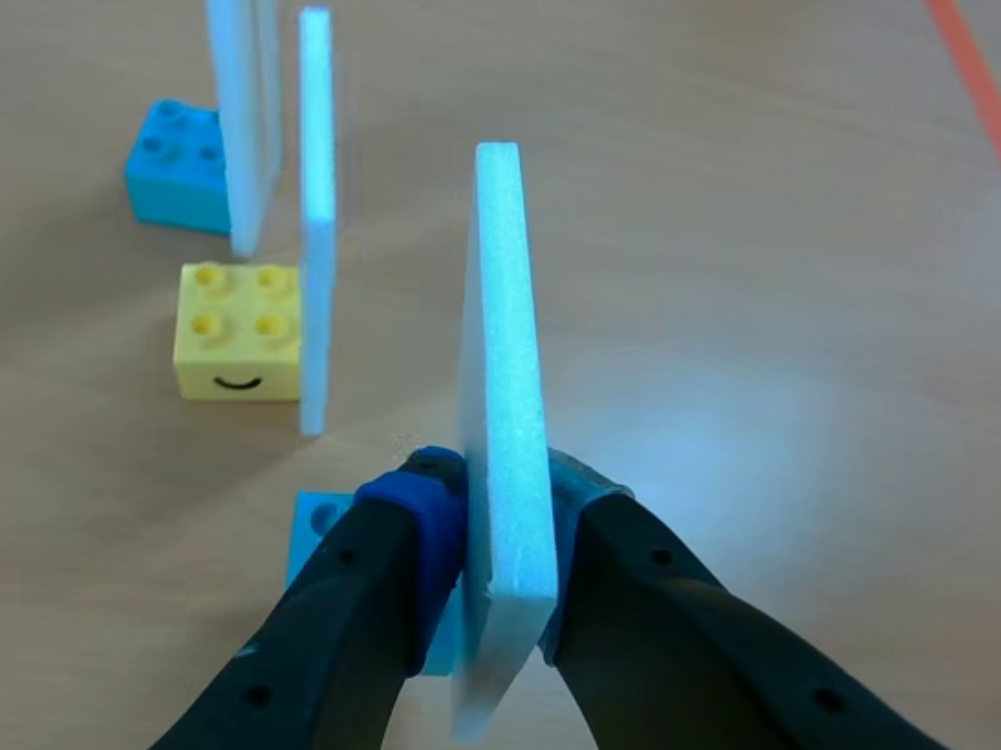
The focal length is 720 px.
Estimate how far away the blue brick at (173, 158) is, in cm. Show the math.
Real span: about 3.7 cm
Edges: (168, 101), (179, 227)
Span in pixels = sqrt((179 - 168)^2 + (227 - 101)^2) = 126 px
Depth = focal length * real span / span in pixels = 720 * 3.7 / 126 = 21.1 cm
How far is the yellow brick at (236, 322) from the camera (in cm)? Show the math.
Real span: about 3.5 cm
Edges: (236, 264), (236, 401)
Span in pixels = 401 - 264 = 137 px
Depth = focal length * real span / span in pixels = 720 * 3.5 / 137 = 18.4 cm
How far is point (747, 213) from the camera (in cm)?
26.7
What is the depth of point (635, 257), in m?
0.246
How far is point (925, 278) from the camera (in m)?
0.269
